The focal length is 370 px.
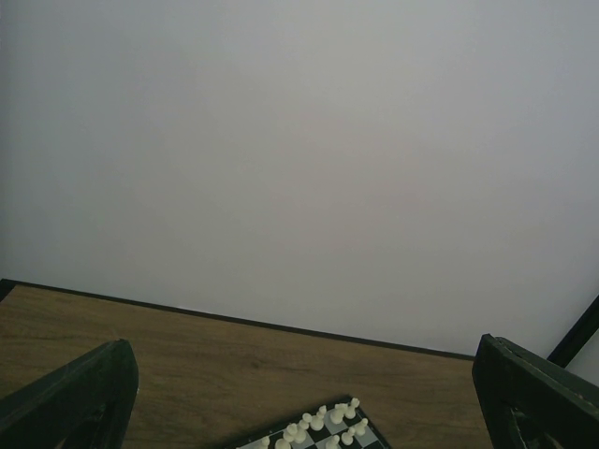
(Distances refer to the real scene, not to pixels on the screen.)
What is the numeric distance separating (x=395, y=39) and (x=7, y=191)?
59.5cm

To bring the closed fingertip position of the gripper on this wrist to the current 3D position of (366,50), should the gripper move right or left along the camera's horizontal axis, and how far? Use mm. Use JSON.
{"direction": "right", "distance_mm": 89}

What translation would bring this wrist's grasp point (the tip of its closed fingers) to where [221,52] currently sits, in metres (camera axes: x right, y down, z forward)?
(-0.110, -0.269, 0.392)

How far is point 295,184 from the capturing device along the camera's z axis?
1.931ft

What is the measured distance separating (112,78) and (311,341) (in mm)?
526

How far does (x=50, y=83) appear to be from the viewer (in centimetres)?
47.0

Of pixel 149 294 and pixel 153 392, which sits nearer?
pixel 153 392

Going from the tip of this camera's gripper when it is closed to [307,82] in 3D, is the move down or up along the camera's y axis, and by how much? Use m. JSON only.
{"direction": "up", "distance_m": 0.242}

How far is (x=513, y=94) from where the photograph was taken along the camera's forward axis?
0.584 metres

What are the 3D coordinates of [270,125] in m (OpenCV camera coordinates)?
(-0.048, -0.150, 0.541)

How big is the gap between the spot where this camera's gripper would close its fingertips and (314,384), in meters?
0.535

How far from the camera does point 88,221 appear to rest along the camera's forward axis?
55.7cm

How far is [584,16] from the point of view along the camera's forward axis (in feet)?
1.801

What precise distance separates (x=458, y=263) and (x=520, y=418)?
69.1 centimetres

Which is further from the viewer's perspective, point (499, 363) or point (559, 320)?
point (559, 320)

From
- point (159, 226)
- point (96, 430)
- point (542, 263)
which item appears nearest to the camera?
point (96, 430)

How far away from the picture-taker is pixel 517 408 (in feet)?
0.257

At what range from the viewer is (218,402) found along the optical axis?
49.7 cm

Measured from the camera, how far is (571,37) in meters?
0.560

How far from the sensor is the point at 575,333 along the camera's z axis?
2.840 feet

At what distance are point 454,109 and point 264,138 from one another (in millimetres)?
305

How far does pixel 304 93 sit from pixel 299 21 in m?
0.092

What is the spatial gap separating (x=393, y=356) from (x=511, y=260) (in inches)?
12.24

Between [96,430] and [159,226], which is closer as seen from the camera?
[96,430]

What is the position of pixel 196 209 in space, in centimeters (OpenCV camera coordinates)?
(-16.9, -2.9, 57.8)

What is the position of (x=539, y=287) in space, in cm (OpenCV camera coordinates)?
(51.5, 13.1, 79.1)

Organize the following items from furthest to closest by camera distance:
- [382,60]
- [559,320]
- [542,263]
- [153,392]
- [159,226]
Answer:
[559,320]
[542,263]
[159,226]
[382,60]
[153,392]
